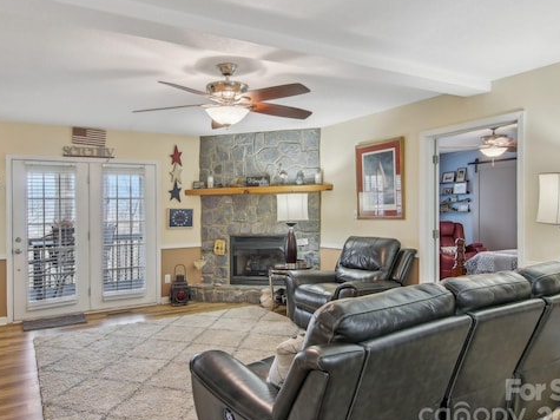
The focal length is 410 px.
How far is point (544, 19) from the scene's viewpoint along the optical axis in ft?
8.38

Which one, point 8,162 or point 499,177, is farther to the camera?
point 499,177

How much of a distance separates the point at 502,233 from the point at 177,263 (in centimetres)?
568

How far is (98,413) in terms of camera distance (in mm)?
2608

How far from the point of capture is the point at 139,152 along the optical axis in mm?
5563

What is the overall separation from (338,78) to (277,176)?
2427 millimetres

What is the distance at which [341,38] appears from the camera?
2.68 metres

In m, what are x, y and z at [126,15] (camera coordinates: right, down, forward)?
(-0.80, -1.01, 2.07)

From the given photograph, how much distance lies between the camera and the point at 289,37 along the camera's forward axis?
2611mm

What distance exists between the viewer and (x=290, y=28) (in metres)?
2.51

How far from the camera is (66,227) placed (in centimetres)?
506

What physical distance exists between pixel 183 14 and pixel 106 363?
280 centimetres

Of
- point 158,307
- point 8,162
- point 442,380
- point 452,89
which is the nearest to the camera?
point 442,380

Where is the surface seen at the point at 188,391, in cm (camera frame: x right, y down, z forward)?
(-66, 129, 295)

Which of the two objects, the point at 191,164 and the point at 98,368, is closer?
the point at 98,368

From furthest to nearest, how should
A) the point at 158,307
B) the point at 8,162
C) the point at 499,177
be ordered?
1. the point at 499,177
2. the point at 158,307
3. the point at 8,162

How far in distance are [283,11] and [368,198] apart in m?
3.13

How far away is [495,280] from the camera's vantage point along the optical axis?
6.61 feet

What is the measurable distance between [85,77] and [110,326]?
2.74m

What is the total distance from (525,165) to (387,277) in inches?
64.9

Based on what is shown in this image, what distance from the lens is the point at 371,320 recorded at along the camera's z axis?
1.52 meters

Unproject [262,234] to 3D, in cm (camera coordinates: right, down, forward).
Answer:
(-26, 34, 585)

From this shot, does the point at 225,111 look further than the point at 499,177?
No
